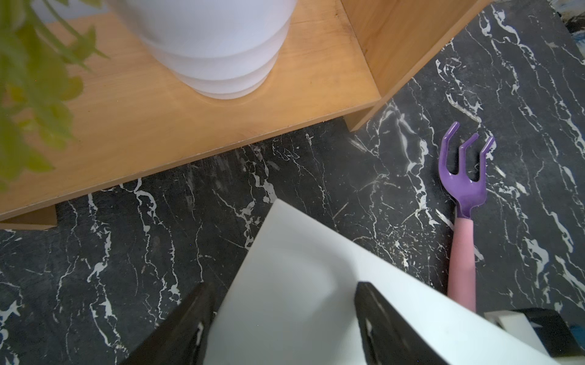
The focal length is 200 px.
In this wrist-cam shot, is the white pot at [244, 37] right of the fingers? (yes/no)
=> No.
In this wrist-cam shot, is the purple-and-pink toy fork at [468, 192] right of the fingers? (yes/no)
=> Yes.
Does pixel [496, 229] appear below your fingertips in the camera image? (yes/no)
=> No.
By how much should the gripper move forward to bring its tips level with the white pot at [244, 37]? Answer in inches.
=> 2.6 inches.
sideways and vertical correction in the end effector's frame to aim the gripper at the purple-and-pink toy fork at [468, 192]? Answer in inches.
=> Right 8.9 inches, then down 1.6 inches.
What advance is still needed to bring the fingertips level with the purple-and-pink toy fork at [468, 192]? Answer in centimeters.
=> 15.6 centimeters.
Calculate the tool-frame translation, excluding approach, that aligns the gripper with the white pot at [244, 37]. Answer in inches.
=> Left 0.9 inches, then up 4.0 inches.
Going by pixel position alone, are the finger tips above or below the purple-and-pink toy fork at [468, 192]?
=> Below.
